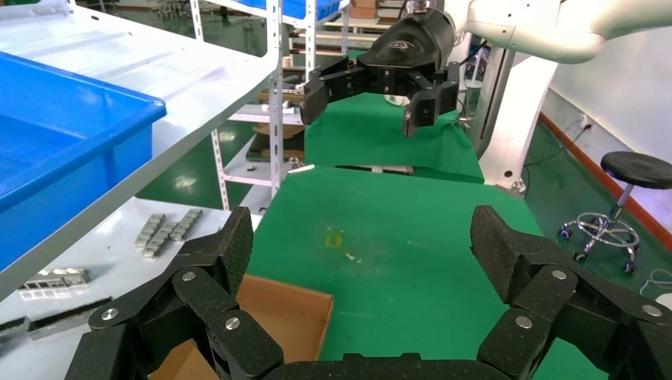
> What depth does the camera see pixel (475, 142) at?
195.2 cm
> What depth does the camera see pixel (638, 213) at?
227.0 cm
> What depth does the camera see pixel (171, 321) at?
9.8 cm
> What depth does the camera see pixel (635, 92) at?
238.6 cm
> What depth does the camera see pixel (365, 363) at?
7.2 cm
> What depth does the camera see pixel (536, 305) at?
9.2 cm
